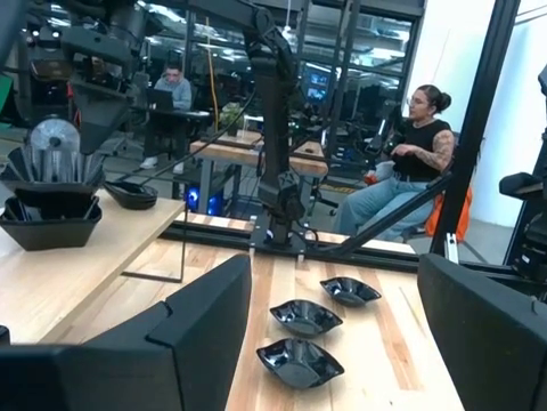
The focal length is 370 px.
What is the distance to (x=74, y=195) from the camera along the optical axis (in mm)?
420

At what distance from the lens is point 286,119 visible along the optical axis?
705 millimetres

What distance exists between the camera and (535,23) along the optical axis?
3328 millimetres

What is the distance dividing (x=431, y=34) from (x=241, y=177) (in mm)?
2833

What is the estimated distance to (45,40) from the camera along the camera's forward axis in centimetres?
41.4

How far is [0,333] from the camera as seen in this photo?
22.9 centimetres

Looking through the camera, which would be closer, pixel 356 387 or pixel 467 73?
pixel 356 387

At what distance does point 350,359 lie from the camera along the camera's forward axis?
51.3 centimetres

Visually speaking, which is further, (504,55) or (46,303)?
(504,55)

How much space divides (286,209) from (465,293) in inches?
27.82

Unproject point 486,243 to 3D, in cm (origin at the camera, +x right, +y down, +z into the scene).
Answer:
(197.5, 35.5, 326.4)

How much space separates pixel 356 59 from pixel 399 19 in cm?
65.3

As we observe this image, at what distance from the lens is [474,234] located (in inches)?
134.64

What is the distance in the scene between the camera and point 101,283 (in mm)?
362

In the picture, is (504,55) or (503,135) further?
(503,135)

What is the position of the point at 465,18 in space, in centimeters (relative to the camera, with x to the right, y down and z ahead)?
(207.5, -201.5, 382.4)

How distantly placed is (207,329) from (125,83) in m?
0.438
